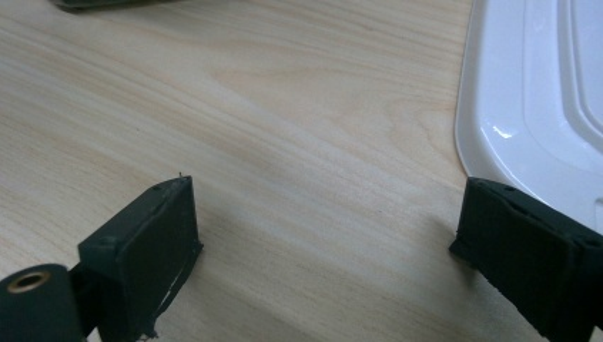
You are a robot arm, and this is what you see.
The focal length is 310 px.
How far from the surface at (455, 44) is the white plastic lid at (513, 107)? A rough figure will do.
5 cm
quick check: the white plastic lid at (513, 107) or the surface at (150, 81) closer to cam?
the white plastic lid at (513, 107)
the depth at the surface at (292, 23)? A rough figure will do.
15 cm
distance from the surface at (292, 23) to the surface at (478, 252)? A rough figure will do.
13 cm
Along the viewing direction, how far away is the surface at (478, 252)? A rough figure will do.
8 cm
